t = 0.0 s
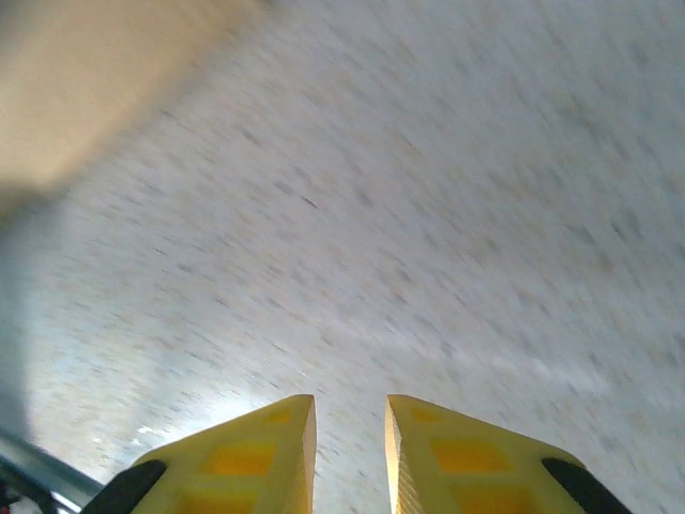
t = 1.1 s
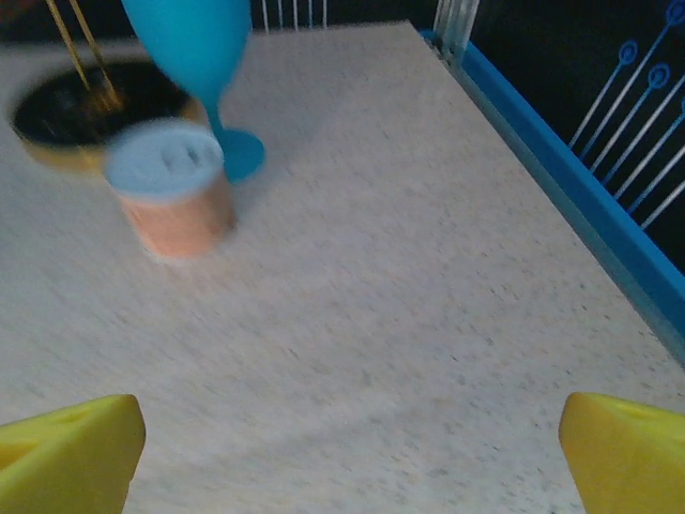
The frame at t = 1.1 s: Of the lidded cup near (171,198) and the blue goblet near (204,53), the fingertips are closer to the lidded cup.
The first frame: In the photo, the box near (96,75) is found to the left of the gripper.
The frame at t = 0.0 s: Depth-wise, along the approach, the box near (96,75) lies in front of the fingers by 0.130m.
